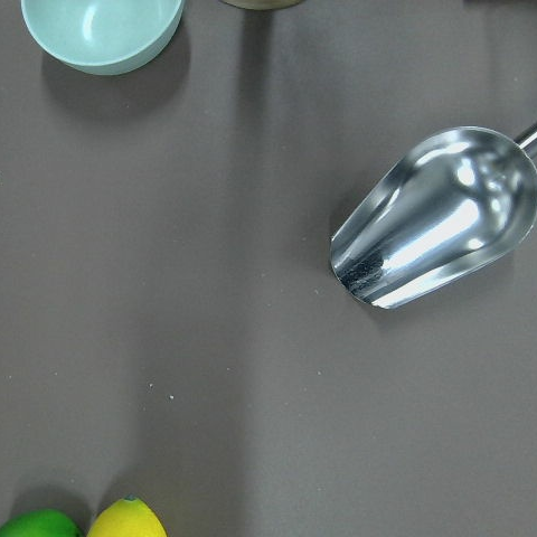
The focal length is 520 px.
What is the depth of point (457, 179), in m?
0.375
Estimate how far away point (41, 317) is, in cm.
44.1
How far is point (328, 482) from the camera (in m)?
0.391
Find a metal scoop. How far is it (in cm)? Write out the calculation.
Pixel: (461, 198)
Opposite edges: (417, 146), (478, 268)
Size in pixels = √((478 - 417)² + (268 - 146)²) = 136 px
Actual size ≈ 9.7 cm
Distance = focal length × actual size / size in pixels = 520 × 9.7 / 136 = 37.1 cm
